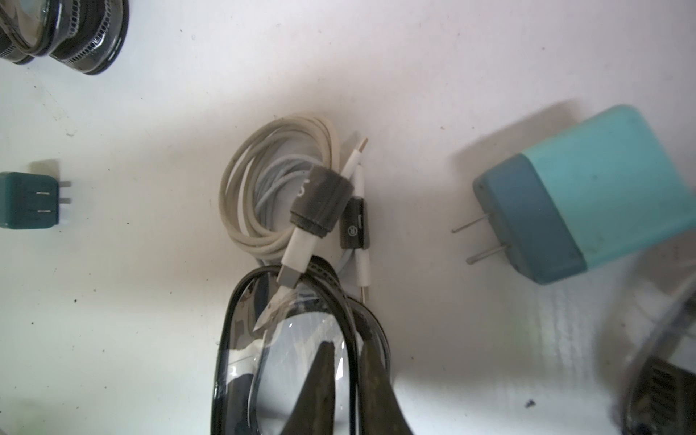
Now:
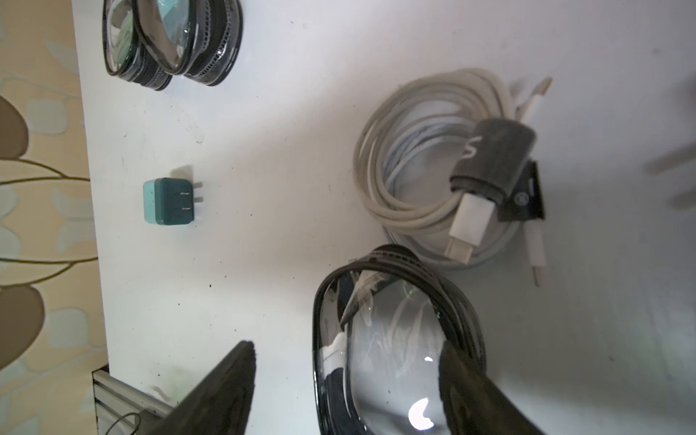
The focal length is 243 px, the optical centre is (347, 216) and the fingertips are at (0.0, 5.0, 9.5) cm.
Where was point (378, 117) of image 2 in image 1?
[250, 145]
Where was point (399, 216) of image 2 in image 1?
[253, 242]
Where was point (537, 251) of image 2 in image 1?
[364, 274]
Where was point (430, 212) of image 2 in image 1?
[274, 240]
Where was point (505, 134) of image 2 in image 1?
[324, 181]
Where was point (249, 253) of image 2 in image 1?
[123, 265]
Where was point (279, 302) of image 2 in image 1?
[155, 319]
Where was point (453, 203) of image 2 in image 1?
[289, 234]
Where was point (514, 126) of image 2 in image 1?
[332, 175]
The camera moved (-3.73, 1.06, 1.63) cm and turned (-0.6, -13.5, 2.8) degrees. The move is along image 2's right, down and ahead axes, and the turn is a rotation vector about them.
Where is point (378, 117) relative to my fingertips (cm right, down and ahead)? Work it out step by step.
Same point in image 1: (250, 145)
Lens distortion: small
Corrected for the turn = (250, 145) rotated by (0.6, 13.5, -2.8) degrees = (308, 150)
Disparity in x = 308 - 378 = -70 px
Pixels from centre = 308 - 347 = -39 px
Depth = (focal length × move right - pixels from centre × move ahead) / disparity = (243 × (-3.73) - (-39) × 1.63) / (-70) = (-906.39 - (-63.57)) / (-70) = -842.82 / (-70) = 12.0 cm
Right of the camera ≈ 1.6 cm
Down from the camera ≈ -4.6 cm
From the fingertips = (right, down, depth) - fingertips = (1.6, -4.6, 12.0) - (0.0, 5.0, 9.5) = (1.6, -9.6, 2.5) cm
Between the fingers? no
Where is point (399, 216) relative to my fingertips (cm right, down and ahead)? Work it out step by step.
Same point in image 1: (253, 242)
Lens distortion: small
Corrected for the turn = (253, 242) rotated by (0.6, 13.5, -2.8) degrees = (316, 241)
Disparity in x = 316 - 399 = -83 px
Pixels from centre = 316 - 347 = -31 px
Depth = (focal length × move right - pixels from centre × move ahead) / disparity = (243 × (-3.73) - (-31) × 1.63) / (-83) = (-906.39 - (-50.53)) / (-83) = -855.86 / (-83) = 10.3 cm
Right of the camera = (x - centre x) × depth / focal length = (399 - 347) × 10.3 / 243 = 2.2 cm
Down from the camera = (y - centre y) × depth / focal length = (216 - 216) × 10.3 / 243 = 0.0 cm
From the fingertips = (right, down, depth) - fingertips = (2.2, 0.0, 10.3) - (0.0, 5.0, 9.5) = (2.2, -5.0, 0.8) cm
Between the fingers? no
